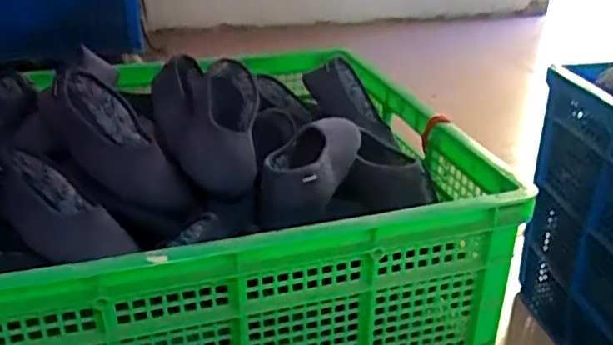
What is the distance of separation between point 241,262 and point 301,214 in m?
0.17

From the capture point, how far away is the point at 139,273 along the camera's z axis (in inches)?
25.15

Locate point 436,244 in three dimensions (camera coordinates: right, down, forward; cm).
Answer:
(15.5, 8.5, 76.5)

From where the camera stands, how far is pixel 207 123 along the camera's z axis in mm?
862

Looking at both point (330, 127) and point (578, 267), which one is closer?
point (330, 127)

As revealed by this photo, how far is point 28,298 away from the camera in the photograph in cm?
62.8

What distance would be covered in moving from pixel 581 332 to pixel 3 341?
1026 millimetres

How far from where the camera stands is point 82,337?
678mm

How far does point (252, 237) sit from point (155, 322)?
0.15 meters

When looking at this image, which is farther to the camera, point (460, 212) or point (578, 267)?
point (578, 267)

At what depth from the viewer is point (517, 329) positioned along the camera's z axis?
1.37m

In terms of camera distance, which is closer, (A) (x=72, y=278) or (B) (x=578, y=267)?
(A) (x=72, y=278)

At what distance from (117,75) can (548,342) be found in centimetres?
101.6

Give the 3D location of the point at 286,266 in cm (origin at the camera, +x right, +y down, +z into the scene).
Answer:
(-2.1, 10.2, 70.4)

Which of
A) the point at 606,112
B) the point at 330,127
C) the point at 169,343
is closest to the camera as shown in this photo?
the point at 169,343

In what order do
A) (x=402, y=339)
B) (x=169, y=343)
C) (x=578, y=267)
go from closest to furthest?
1. (x=169, y=343)
2. (x=402, y=339)
3. (x=578, y=267)

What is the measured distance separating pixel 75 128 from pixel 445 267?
59.7cm

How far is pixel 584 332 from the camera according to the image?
1227 mm

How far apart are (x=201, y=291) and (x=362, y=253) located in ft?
0.61

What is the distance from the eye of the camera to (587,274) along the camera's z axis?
1226 mm

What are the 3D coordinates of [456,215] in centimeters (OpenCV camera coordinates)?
(17.4, 5.0, 75.1)

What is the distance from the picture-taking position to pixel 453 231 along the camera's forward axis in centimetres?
76.4

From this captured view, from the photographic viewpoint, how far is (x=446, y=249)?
30.50 inches
